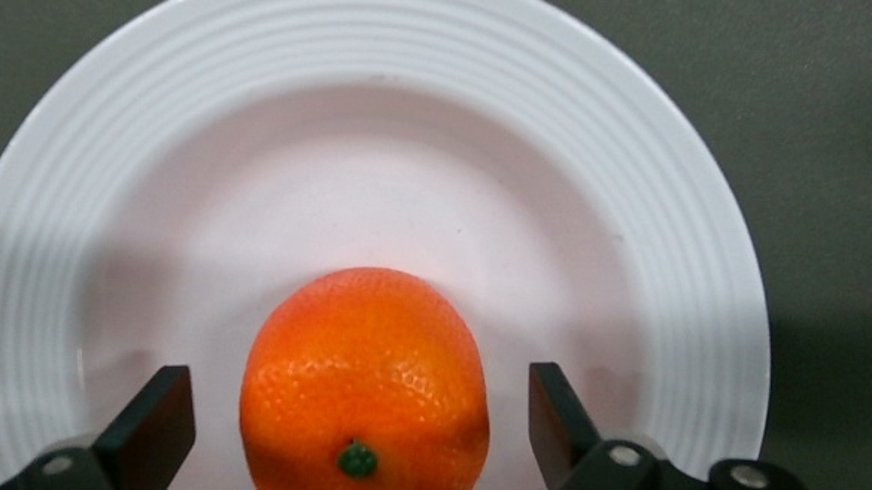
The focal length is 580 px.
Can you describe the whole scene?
The camera looks down at a white plate with a ridged rim, resting on a dark grey-green surface. An orange citrus fruit with a green stem end lies on the plate, partly cut off by the bottom of the picture. The two black jaws of a gripper are on either side of the fruit.

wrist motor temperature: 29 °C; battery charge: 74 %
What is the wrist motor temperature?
29 °C

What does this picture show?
An orange citrus fruit sits on a white plate between the two dark jaws of a gripper.

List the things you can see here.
orange fruit, white plate, gripper jaws, dark surface

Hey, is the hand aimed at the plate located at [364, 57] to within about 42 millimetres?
no

